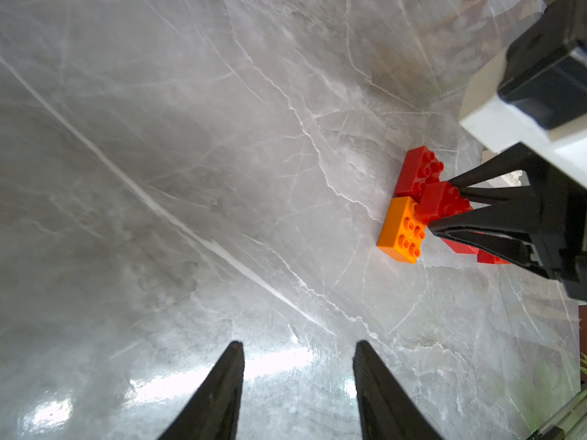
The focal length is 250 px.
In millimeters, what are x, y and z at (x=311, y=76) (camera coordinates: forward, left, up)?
(194, -14, 106)

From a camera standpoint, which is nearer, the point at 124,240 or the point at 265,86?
the point at 124,240

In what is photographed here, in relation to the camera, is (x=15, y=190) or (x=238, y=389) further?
(x=15, y=190)

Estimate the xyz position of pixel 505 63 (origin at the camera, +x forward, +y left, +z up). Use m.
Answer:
(0.104, -0.091, 0.063)

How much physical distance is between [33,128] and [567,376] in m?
0.80

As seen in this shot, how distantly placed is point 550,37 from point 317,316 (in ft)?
0.60

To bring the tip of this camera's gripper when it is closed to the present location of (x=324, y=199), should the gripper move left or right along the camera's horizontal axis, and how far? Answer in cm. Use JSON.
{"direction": "right", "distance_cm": 2.3}

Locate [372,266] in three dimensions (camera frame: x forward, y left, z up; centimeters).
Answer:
(22.1, -7.1, -3.9)

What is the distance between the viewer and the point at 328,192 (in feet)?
0.65

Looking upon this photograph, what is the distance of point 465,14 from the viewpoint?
1.030 feet

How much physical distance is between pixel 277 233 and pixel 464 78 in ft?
1.04

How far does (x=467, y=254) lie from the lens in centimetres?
29.9

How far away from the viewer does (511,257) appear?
0.17 meters

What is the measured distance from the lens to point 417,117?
0.26 meters

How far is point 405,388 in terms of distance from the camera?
0.24 metres

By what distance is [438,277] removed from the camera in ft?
0.89

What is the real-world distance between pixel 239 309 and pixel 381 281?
133 millimetres

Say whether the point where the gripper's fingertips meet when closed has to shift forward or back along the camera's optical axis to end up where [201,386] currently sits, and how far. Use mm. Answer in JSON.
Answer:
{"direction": "back", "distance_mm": 23}

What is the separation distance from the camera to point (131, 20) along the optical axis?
13.7 centimetres

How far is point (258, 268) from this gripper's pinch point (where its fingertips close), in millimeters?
80

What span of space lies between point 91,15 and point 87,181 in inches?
3.17

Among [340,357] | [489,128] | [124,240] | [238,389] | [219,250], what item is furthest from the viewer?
[340,357]

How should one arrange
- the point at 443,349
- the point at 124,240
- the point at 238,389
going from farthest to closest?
1. the point at 443,349
2. the point at 124,240
3. the point at 238,389

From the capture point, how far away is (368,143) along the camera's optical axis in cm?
22.2

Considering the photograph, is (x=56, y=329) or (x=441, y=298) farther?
(x=441, y=298)

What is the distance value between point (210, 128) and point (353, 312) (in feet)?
0.56

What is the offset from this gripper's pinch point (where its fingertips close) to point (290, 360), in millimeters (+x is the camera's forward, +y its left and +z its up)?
(83, 4, -45)
